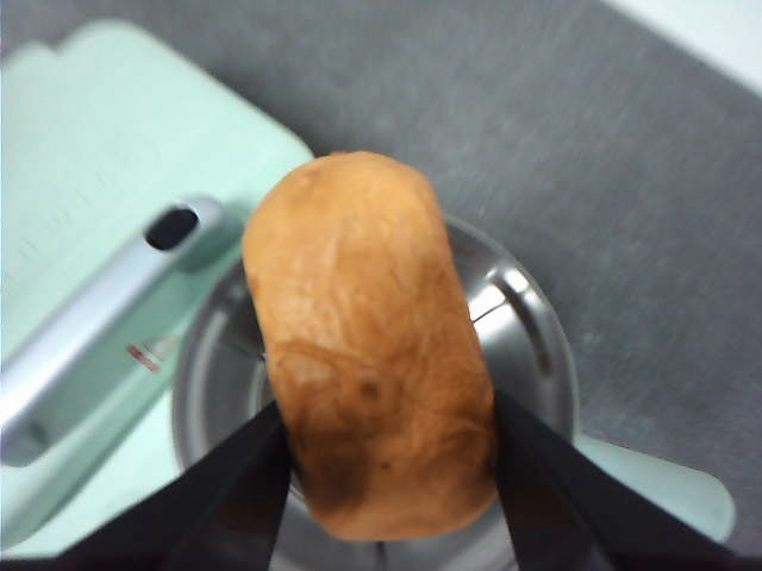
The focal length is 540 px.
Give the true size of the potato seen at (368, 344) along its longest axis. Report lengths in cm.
8.7
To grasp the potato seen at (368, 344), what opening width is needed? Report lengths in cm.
4.5
